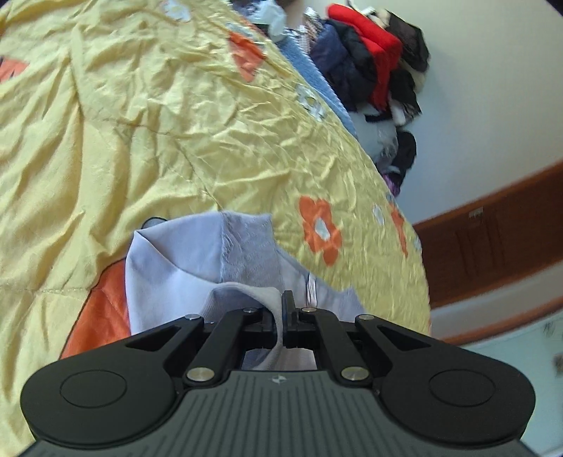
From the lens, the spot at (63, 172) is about 13 cm away.
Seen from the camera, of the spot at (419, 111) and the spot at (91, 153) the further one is the spot at (419, 111).
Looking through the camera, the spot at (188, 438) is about 4 cm away.
